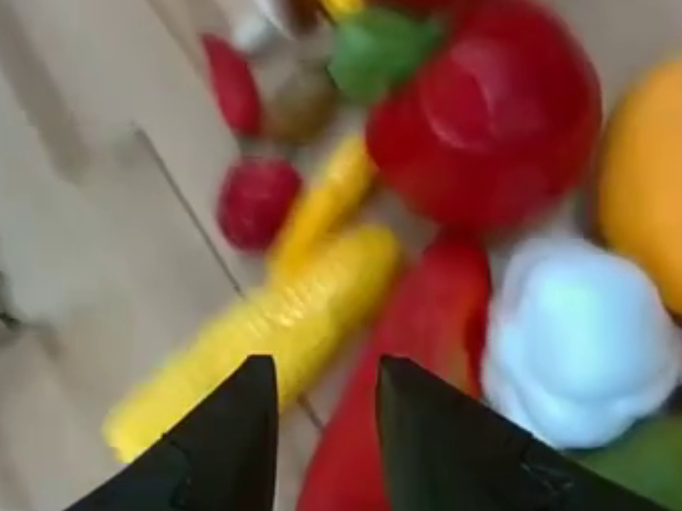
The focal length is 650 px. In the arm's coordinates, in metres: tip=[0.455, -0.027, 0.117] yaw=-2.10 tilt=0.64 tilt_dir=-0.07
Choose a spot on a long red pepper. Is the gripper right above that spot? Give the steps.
Long red pepper: pixel (348, 475)
Spot straight below the gripper: (413, 394)
Gap right in the picture ≈ -0.017 m
Gap up in the picture ≈ -0.025 m
Picture right, in the arm's axes = (cos(yaw), sin(yaw)) = (cos(-2.10), sin(-2.10)) = (-0.505, -0.863)
Picture up, in the arm's axes = (-sin(yaw), cos(yaw)) = (0.863, -0.505)
Move = gap right × picture right + gap up × picture up = -0.017 × (-0.505, -0.863) + (-0.025) × (0.863, -0.505) = (-0.013, 0.027) m
New position = tip + move = (0.455, -0.027) + (-0.013, 0.027) = (0.442, 0.000) m
Length of the move = √((-0.013)² + 0.027²) = 0.030 m
Lined up (within 0.02 m)? 0.030 ≥ 0.02, so no
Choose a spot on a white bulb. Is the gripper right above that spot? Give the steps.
White bulb: pixel (580, 337)
Spot straight below the gripper: (413, 394)
Gap right in the picture ≈ 0.049 m
Gap up in the picture ≈ 0.012 m
Picture right, in the arm's axes = (cos(yaw), sin(yaw)) = (cos(-2.10), sin(-2.10)) = (-0.505, -0.863)
Picture up, in the arm's axes = (-sin(yaw), cos(yaw)) = (0.863, -0.505)
Move = gap right × picture right + gap up × picture up = 0.049 × (-0.505, -0.863) + 0.012 × (0.863, -0.505) = (-0.014, -0.048) m
New position = tip + move = (0.455, -0.027) + (-0.014, -0.048) = (0.441, -0.075) m
Length of the move = √((-0.014)² + (-0.048)²) = 0.050 m
Lined up (within 0.02 m)? 0.050 ≥ 0.02, so no
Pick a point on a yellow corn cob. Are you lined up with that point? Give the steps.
Yellow corn cob: pixel (263, 321)
Spot straight below the gripper: (413, 394)
Gap right in the picture ≈ -0.044 m
Gap up in the picture ≈ 0.023 m
Picture right, in the arm's axes = (cos(yaw), sin(yaw)) = (cos(-2.10), sin(-2.10)) = (-0.505, -0.863)
Picture up, in the arm's axes = (-sin(yaw), cos(yaw)) = (0.863, -0.505)
Move = gap right × picture right + gap up × picture up = -0.044 × (-0.505, -0.863) + 0.023 × (0.863, -0.505) = (0.042, 0.026) m
New position = tip + move = (0.455, -0.027) + (0.042, 0.026) = (0.497, -0.001) m
Length of the move = √(0.042² + 0.026²) = 0.049 m
Lined up (within 0.02 m)? 0.049 ≥ 0.02, so no
